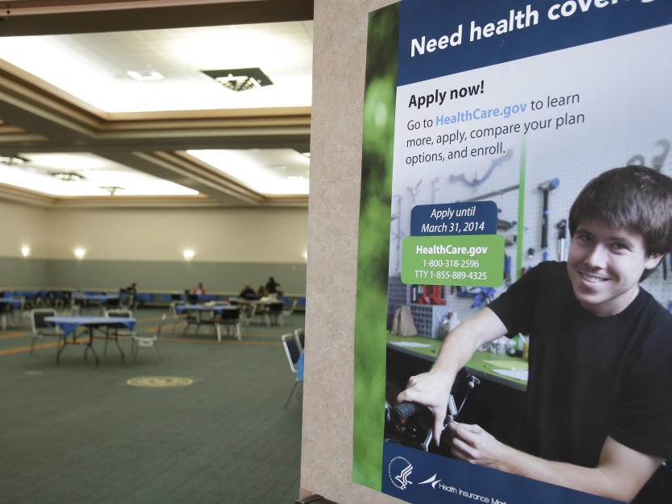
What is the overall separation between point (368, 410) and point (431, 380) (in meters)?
0.30

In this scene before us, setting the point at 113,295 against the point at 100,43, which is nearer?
the point at 100,43

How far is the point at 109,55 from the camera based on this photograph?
867 cm

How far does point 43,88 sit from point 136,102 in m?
1.87

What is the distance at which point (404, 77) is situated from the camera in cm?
201

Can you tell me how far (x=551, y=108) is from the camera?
1.67 meters

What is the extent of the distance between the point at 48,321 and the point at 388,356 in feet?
30.5

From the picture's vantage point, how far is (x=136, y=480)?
4136 mm

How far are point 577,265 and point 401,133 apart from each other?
749 millimetres

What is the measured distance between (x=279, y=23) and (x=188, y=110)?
403cm

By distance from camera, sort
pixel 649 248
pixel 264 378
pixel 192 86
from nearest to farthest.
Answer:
pixel 649 248
pixel 264 378
pixel 192 86

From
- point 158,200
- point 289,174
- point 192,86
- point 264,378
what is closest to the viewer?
point 264,378

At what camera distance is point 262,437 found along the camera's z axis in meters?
5.21

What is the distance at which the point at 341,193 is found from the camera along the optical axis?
2.17 m

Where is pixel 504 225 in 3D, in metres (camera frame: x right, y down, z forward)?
(0.51, -0.08, 1.75)

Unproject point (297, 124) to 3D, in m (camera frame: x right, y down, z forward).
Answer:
(-0.68, -2.26, 10.30)

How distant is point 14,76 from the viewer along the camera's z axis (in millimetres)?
8684

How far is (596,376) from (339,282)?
0.94 meters

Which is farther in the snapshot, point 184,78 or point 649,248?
point 184,78

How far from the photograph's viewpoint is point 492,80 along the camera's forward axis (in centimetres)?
181

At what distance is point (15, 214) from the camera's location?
21610mm

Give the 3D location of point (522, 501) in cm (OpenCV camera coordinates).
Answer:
(55, 74, 171)

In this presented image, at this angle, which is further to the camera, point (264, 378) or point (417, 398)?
point (264, 378)
